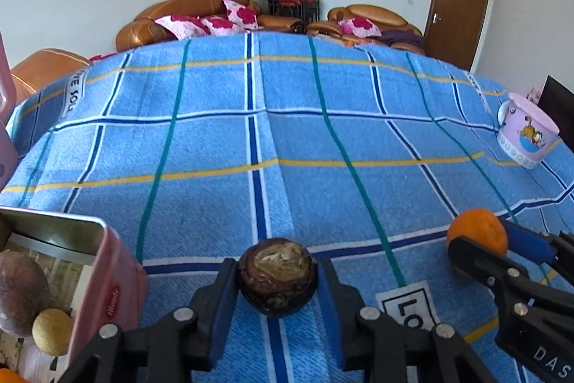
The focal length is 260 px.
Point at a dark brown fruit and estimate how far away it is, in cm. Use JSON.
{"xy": [278, 270], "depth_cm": 10.5}
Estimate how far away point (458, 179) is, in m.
0.199
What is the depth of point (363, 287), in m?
0.132
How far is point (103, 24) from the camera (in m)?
1.435
